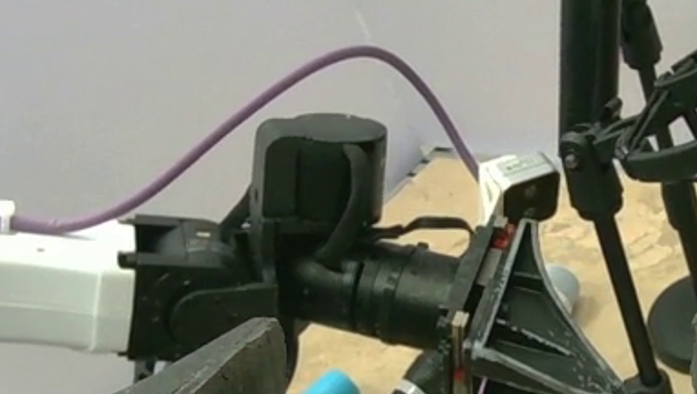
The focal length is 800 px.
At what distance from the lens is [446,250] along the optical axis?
2.831 feet

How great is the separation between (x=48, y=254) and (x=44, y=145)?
454 millimetres

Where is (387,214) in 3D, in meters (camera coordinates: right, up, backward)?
(0.052, -0.022, -0.995)

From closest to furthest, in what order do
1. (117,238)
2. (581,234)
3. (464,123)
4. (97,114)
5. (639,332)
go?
(639,332)
(117,238)
(581,234)
(97,114)
(464,123)

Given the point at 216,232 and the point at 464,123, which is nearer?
the point at 216,232

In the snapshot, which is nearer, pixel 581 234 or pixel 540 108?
pixel 581 234

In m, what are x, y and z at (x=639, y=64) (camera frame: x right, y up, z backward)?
(0.184, 0.084, -0.483)

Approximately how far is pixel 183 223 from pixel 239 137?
1.649ft

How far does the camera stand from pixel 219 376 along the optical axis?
114 millimetres

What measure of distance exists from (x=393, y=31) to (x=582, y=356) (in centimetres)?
69.0

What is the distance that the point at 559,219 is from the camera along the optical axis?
812 mm

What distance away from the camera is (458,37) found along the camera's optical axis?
0.935 meters

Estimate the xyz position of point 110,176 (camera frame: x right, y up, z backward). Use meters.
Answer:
(-0.239, 0.020, -0.872)

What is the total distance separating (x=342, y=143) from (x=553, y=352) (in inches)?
6.07

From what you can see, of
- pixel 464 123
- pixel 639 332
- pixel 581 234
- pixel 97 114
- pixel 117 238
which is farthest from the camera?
pixel 464 123

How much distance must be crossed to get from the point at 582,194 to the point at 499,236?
6.6 cm

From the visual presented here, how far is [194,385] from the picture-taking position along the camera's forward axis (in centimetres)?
10.8

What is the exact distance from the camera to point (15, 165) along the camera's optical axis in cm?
81.8

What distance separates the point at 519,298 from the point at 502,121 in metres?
0.577

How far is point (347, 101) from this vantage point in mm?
1046

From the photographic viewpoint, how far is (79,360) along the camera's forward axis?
2.863 feet

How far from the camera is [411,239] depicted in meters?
0.915

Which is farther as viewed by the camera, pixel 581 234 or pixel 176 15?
pixel 176 15
